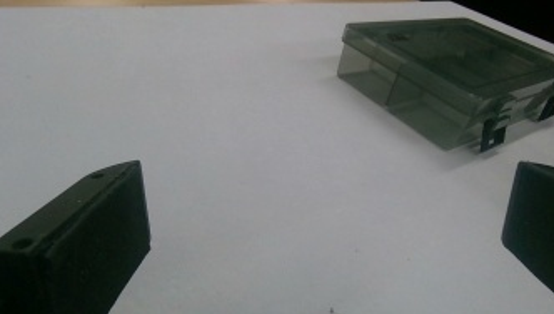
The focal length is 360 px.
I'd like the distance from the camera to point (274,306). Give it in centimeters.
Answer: ~14.5 centimeters
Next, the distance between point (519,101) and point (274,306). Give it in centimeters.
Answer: ~25.7 centimeters
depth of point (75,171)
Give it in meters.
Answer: ~0.185 meters
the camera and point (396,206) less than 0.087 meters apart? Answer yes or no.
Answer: No
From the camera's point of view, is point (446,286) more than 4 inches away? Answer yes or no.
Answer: Yes
